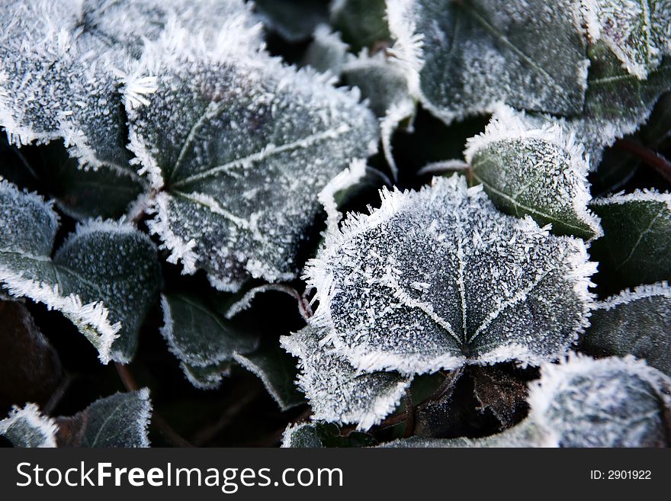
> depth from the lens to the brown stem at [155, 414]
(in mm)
The depth is 171 millimetres.
